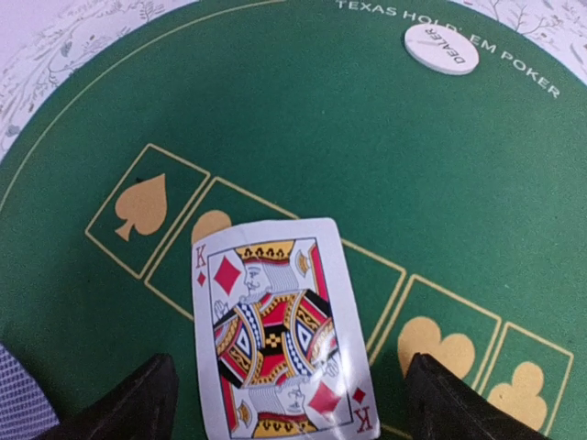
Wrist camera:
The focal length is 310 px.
Is it the spot at (94, 237) or the white dealer disc at (441, 48) that's farther from the camera? Tell me briefly.

The white dealer disc at (441, 48), by depth.

I want to know how far the green poker mat at (384, 183) is from the camera. I need it in centimetres. Answer in a sentence.

It's roughly 12.4 centimetres from the lens.

Between the spot at (445, 225) and the spot at (463, 38), which is at greater depth? Tell me briefly.

Farther: the spot at (463, 38)

For this image, determine the depth of the spot at (206, 323). I need it in centimetres. Tell me briefly.

Roughly 10.6 centimetres.

Is the spot at (228, 302) more in the foreground than the spot at (94, 215)? (Y/N)

Y

distance from camera to the spot at (460, 64) in centimetres? Tell me briefly.

Approximately 14.7 centimetres.

Can you measure the green poker mat at (384, 183) to the white dealer disc at (441, 48) in centimetres? Tell me briefly.

Around 10.4 centimetres.

